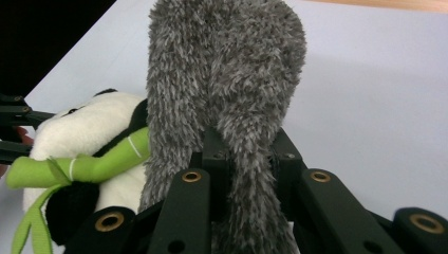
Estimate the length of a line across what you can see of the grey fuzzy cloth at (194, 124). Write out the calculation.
True size ≈ 6.2 cm
Edge pixels: (148, 122), (280, 128)
Size in pixels = √((280 − 148)² + (128 − 122)²) = 132 px
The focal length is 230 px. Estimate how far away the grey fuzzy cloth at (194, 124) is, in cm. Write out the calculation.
Depth = focal length × true size / size in pixels = 230 × 6.2 / 132 = 10.8 cm
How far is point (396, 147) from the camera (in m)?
0.189
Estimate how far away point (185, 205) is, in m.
0.060
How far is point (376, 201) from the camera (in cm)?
17.7
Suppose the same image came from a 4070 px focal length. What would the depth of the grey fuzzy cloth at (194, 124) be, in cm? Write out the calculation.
Depth = focal length × true size / size in pixels = 4070 × 6.2 / 132 = 191.2 cm
